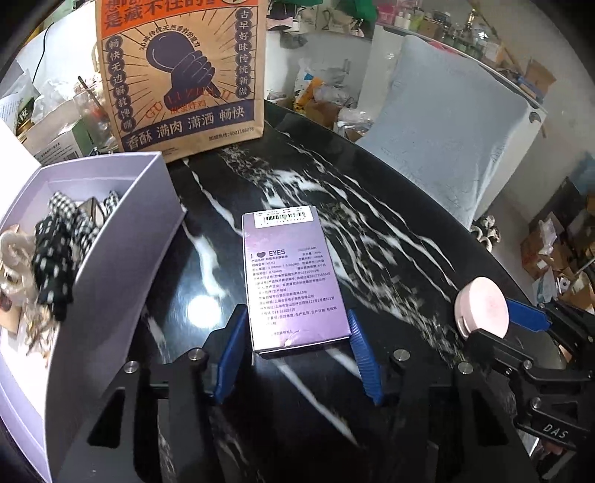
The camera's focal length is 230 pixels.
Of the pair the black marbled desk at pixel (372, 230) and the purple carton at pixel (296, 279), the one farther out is the black marbled desk.
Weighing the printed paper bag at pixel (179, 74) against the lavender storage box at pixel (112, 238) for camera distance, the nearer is the lavender storage box.
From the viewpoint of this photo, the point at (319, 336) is 11 centimeters away.
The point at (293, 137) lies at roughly 24 centimeters from the camera.
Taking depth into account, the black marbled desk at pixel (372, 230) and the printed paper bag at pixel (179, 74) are 22 centimeters apart.
